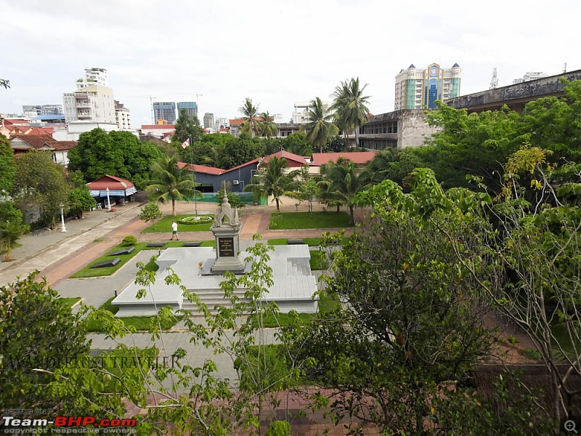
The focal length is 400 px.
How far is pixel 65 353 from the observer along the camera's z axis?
633 centimetres

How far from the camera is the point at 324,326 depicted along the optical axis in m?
6.91

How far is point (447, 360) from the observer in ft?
21.2

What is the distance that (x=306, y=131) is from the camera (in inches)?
2087

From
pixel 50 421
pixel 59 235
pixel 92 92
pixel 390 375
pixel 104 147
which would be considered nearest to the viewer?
pixel 50 421

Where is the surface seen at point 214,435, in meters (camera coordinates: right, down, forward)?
(-0.91, 2.62, 4.83)

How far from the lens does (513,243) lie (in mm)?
5953

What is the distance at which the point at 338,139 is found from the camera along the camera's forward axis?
5916 cm

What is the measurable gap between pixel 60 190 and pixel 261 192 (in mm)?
12910

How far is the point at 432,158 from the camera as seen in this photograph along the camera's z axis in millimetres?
18109

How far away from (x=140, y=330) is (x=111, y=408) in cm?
804

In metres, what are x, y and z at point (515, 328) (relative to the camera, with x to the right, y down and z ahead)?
(6.39, 3.15, 11.41)

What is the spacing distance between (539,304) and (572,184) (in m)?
1.71

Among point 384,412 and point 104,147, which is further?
point 104,147

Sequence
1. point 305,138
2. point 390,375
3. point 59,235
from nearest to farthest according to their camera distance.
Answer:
1. point 390,375
2. point 59,235
3. point 305,138

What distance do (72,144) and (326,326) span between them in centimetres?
5005

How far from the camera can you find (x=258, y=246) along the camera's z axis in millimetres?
7176

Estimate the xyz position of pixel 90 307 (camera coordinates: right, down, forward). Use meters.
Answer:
(-3.09, 1.37, 6.18)

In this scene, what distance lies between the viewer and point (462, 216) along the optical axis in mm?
7730

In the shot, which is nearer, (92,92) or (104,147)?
(104,147)

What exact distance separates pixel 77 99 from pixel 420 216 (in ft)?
269

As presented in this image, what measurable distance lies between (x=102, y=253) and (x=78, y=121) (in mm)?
46896

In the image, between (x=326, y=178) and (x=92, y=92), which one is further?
(x=92, y=92)
